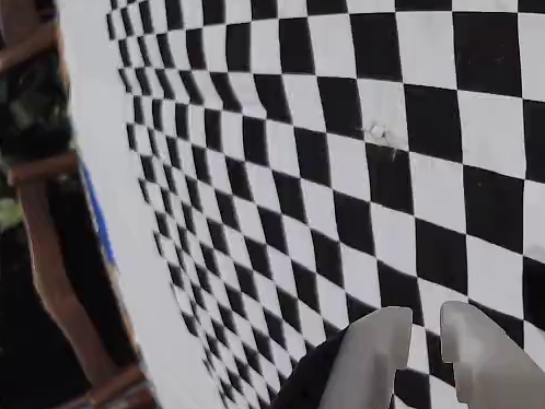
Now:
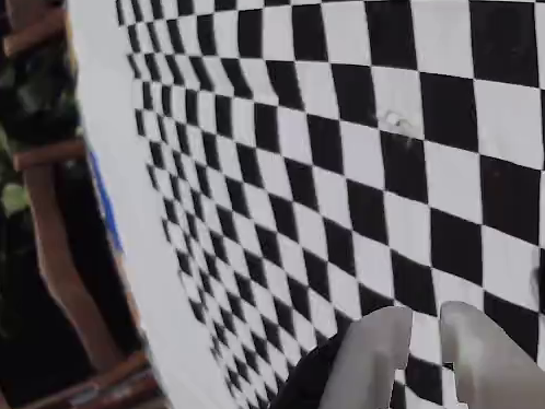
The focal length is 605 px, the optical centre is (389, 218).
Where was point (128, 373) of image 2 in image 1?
[123, 387]
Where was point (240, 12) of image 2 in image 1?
[228, 26]
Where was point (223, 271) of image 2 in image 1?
[214, 284]
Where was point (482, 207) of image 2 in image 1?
[465, 216]
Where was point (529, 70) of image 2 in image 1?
[511, 80]
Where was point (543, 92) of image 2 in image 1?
[525, 102]
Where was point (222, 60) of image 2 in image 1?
[211, 74]
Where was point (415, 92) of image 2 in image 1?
[399, 104]
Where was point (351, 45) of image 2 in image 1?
[337, 58]
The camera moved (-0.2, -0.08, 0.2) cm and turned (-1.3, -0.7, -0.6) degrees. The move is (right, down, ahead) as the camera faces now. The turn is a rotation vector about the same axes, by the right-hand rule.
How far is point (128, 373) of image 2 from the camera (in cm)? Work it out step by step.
In image 1: (123, 387)
Lens distortion: too large to triangulate
Depth ≈ 87.3 cm
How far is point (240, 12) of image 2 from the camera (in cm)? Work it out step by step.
In image 1: (228, 26)
Lens distortion: too large to triangulate
Depth ≈ 22.9 cm
